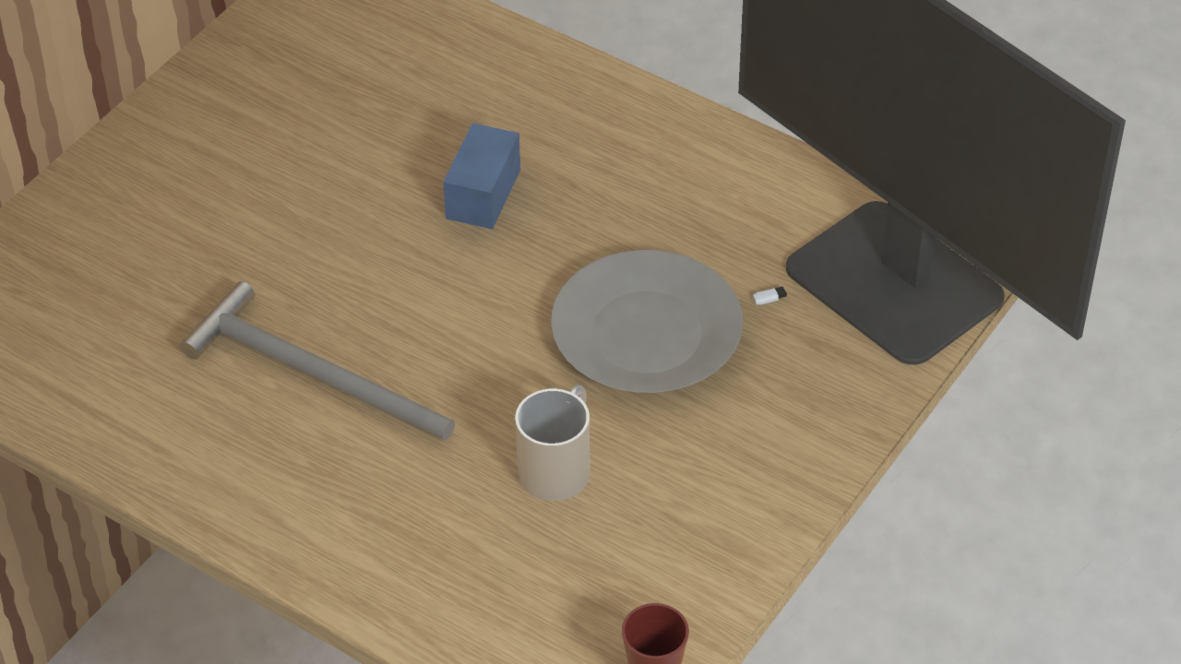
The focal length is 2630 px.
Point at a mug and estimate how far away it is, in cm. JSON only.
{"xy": [554, 443], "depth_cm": 293.2}
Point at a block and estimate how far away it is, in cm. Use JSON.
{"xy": [482, 175], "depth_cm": 313.1}
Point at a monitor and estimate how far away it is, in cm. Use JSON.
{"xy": [936, 164], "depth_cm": 289.9}
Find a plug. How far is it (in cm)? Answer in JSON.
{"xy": [769, 295], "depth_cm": 307.1}
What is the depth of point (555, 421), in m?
2.90
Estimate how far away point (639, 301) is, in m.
3.08
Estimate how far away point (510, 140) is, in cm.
317.0
